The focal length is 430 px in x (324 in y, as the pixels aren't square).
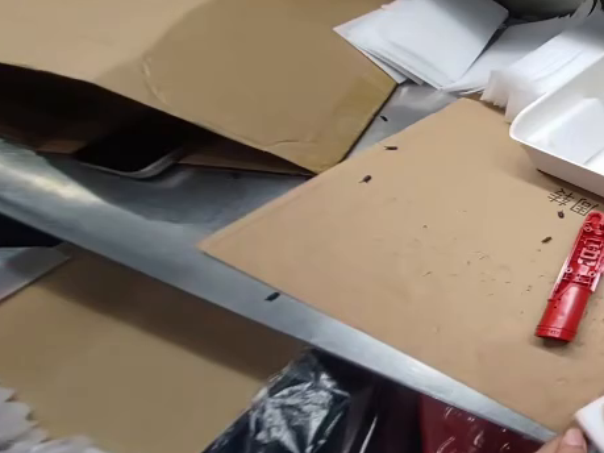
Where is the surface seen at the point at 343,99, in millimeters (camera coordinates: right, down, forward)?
(21, -177, 566)

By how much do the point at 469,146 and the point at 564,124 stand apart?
0.115m

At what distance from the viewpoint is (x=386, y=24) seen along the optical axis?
1.856 feet

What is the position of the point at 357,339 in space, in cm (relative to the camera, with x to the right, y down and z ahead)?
(2.5, 12.0, 42.5)

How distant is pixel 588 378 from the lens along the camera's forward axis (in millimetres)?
313

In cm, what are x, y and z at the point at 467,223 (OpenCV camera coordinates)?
(11.2, -0.3, 44.4)

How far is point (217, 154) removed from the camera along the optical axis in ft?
1.954

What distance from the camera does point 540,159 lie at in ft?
1.448

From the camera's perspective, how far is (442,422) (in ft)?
2.015

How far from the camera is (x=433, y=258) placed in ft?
1.437

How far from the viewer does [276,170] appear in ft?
1.863

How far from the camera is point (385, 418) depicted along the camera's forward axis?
55.1 cm

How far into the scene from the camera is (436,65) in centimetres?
56.0
